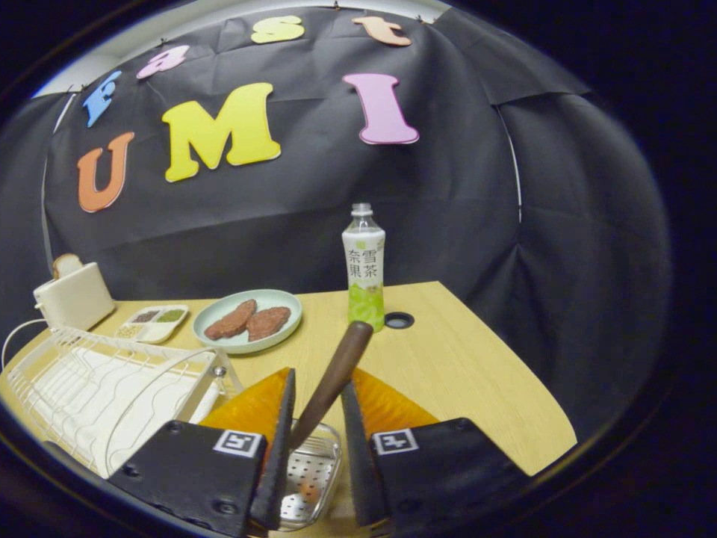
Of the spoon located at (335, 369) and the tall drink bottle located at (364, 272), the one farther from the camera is the tall drink bottle.
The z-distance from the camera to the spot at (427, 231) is 63.5 cm.
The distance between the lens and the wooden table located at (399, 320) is 37.8 cm.
